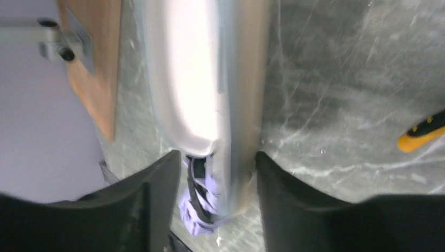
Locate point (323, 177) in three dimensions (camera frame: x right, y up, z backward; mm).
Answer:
(94, -48, -213)

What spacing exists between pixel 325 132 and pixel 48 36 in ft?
1.539

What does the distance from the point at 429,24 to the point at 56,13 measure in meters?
0.716

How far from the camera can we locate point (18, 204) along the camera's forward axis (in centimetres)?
3.9

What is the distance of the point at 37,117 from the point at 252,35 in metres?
0.719

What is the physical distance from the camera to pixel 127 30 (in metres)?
0.353

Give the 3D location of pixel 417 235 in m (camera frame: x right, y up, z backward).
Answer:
(0.025, -0.014, -0.029)

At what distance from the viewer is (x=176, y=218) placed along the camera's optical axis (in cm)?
51.1

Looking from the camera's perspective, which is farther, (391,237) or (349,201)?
(349,201)

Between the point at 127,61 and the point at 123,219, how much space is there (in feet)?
1.224

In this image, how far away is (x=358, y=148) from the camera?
181mm

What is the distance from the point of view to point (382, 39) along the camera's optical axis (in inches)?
5.69

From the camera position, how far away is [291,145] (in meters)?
0.224

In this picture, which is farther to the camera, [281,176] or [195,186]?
[195,186]

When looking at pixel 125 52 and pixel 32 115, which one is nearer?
pixel 125 52

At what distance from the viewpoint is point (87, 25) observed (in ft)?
1.366

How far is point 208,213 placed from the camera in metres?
0.279
